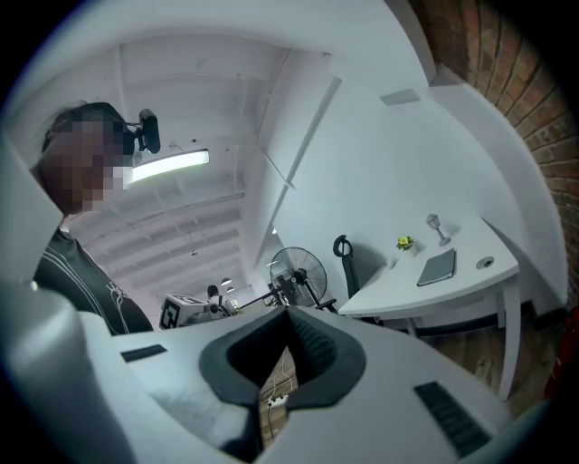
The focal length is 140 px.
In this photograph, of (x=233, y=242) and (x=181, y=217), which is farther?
(x=233, y=242)

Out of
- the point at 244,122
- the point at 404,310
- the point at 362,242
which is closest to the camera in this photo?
the point at 404,310

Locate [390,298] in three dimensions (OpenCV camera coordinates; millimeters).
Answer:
(439, 285, 489)

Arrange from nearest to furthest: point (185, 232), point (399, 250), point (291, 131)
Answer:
point (399, 250) < point (291, 131) < point (185, 232)

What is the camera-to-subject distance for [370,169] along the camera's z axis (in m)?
0.857

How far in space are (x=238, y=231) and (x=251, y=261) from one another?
1139mm

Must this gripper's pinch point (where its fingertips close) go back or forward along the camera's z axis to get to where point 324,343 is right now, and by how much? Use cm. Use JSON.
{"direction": "back", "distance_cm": 4.1}

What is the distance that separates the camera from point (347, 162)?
3.246 ft

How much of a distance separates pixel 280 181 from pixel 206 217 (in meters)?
2.893

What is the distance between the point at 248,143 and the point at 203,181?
49.71 inches

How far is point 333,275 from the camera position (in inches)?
60.14

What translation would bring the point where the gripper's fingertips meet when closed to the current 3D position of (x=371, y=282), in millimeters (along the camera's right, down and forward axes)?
(555, 276, 713)

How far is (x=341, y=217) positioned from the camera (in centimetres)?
121.3

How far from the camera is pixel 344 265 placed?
95.9 centimetres

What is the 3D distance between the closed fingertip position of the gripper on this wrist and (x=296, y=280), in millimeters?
1582

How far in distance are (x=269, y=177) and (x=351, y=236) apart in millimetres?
1487

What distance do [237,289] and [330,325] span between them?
6531mm

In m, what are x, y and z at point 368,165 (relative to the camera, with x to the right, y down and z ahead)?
(0.570, -0.497, 0.857)

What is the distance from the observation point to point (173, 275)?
12.997 ft

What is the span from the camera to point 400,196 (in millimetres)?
741

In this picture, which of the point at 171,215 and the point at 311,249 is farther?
the point at 171,215

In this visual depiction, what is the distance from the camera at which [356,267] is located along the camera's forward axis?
1.208 metres

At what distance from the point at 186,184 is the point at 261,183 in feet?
5.247

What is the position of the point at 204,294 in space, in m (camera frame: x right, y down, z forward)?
(-4.112, 2.922, 5.580)

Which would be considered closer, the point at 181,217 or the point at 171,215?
the point at 171,215

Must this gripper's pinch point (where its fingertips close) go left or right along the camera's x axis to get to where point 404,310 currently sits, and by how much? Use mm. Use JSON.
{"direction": "right", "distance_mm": 434}

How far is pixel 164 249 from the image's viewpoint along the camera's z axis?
10.858 feet
